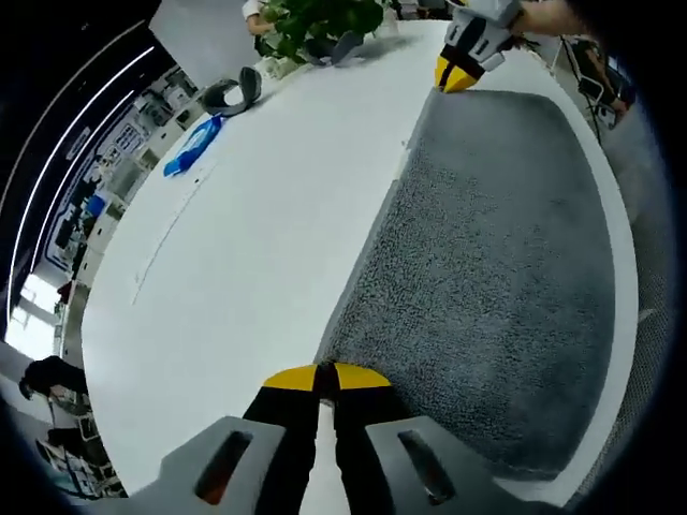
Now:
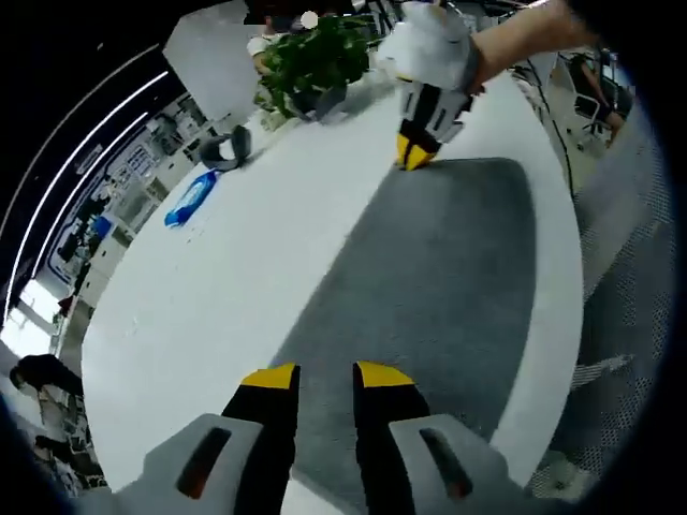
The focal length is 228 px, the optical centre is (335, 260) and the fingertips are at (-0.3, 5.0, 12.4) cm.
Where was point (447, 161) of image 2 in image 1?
[485, 91]
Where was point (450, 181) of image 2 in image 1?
[492, 107]
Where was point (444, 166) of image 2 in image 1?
[484, 94]
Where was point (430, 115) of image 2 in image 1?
[474, 43]
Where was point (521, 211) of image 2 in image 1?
[569, 141]
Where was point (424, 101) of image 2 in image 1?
[469, 32]
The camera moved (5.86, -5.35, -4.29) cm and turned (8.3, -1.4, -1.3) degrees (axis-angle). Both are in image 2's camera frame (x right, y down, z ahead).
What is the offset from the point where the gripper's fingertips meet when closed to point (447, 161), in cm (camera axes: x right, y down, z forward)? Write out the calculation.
Same point in image 1: (485, 91)
Lens distortion: too large to triangulate
Depth by eye ≈ 25.2 cm
Right of the camera ≈ 14.6 cm
Down from the camera ≈ -13.1 cm
Offset = (right, down, depth) - fingertips = (14.6, -13.1, 25.2) - (-0.3, 5.0, 12.4) = (14.9, -18.1, 12.8) cm
Between the fingers? no
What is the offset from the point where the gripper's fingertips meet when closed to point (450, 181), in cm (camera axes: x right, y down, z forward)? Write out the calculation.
Same point in image 1: (492, 107)
Lens distortion: too large to triangulate
Depth by eye ≈ 22.8 cm
Right of the camera ≈ 13.3 cm
Down from the camera ≈ -9.2 cm
Offset = (right, down, depth) - fingertips = (13.3, -9.2, 22.8) - (-0.3, 5.0, 12.4) = (13.6, -14.2, 10.4) cm
Between the fingers? no
